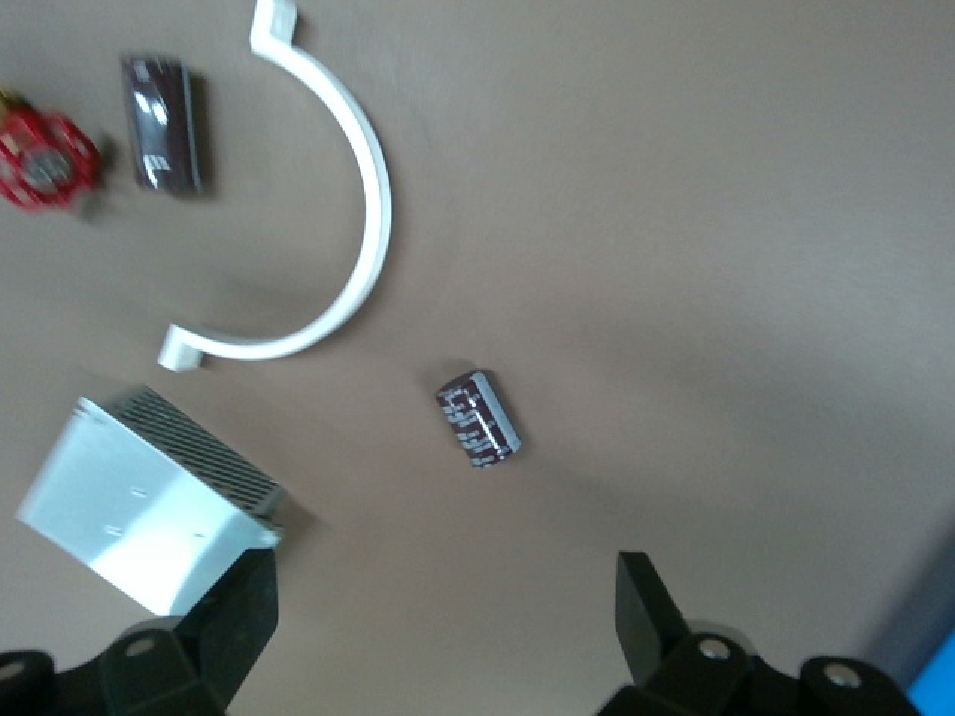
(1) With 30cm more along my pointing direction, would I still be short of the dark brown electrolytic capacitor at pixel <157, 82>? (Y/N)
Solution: N
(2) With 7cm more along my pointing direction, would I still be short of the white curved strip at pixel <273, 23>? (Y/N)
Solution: Y
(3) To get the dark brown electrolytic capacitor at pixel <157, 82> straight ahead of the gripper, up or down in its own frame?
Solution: up
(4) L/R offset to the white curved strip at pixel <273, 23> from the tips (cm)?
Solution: 8.7 left
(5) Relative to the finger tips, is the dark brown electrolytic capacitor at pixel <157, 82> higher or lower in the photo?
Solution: higher
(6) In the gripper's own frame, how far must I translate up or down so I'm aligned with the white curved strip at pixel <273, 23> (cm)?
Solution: 21.2 up
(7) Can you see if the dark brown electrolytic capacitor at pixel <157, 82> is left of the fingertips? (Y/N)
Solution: Y
